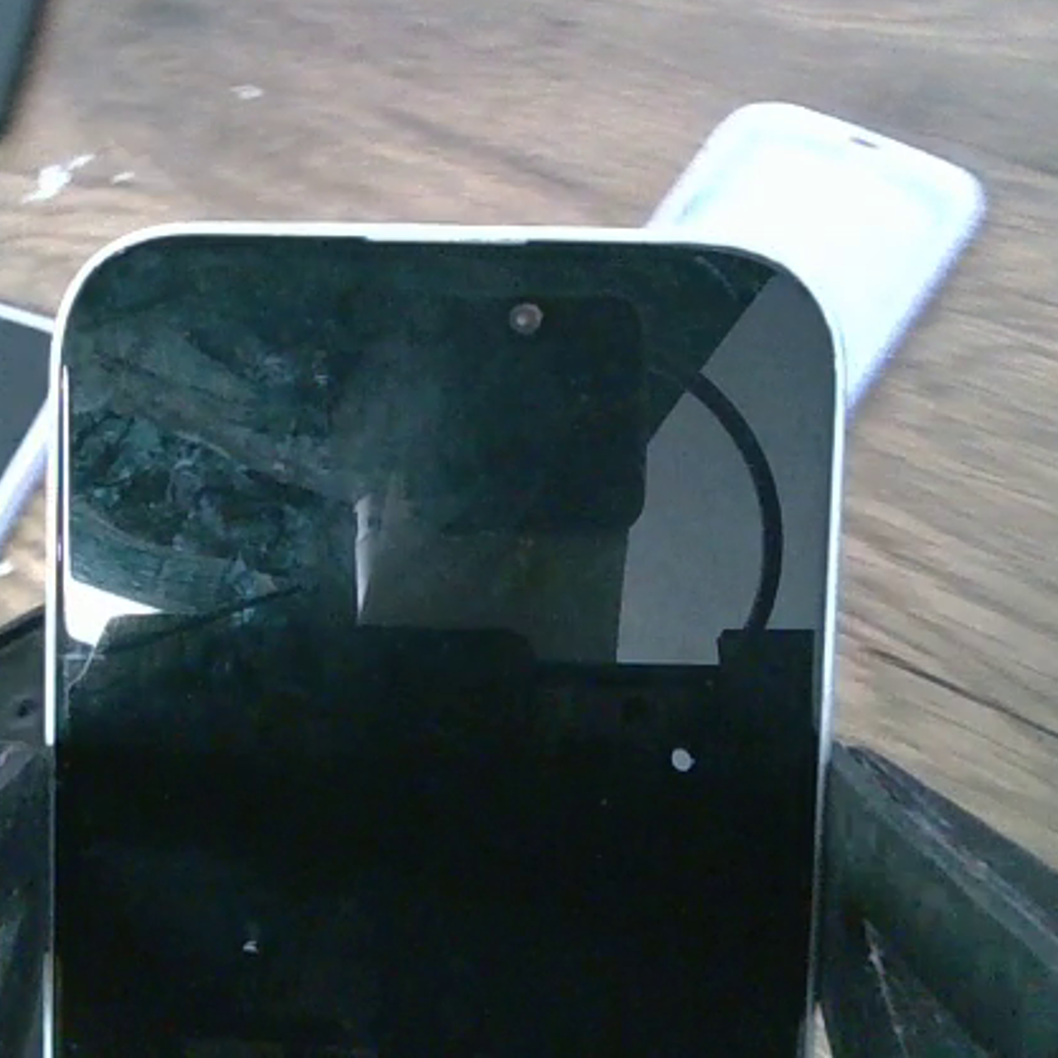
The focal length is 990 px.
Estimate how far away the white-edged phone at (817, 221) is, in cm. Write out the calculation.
True size ≈ 8.2 cm
Edges: (709, 141), (925, 301)
Size in pixels = sqrt((925 - 709)^2 + (301 - 141)^2) = 269 px
Depth = focal length * true size / size in pixels = 990 * 8.2 / 269 = 30.2 cm
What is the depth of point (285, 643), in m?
0.089
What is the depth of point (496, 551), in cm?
8.9
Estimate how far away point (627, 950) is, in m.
0.086
